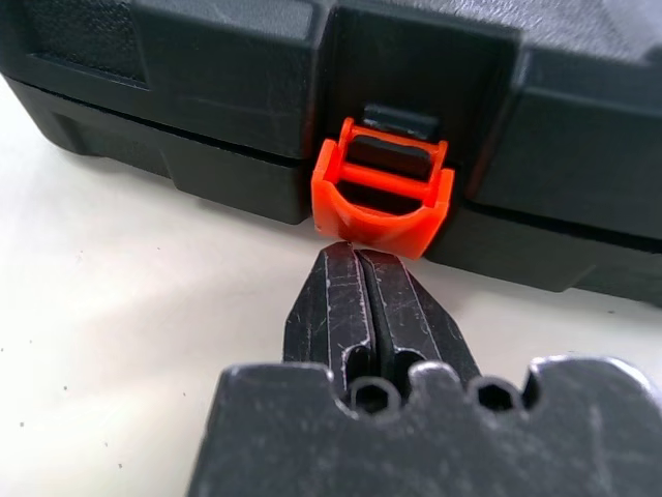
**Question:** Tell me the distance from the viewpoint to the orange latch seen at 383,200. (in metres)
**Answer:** 0.085 metres.

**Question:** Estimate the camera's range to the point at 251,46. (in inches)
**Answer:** The depth is 2.8 inches.

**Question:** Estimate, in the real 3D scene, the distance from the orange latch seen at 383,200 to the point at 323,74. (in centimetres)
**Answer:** Roughly 2.7 centimetres in a straight line.

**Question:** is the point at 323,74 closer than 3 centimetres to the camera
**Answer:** nope

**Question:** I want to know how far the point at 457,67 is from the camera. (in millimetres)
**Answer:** I'd estimate 72 millimetres.

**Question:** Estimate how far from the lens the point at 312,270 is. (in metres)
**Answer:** I'd estimate 0.084 metres.

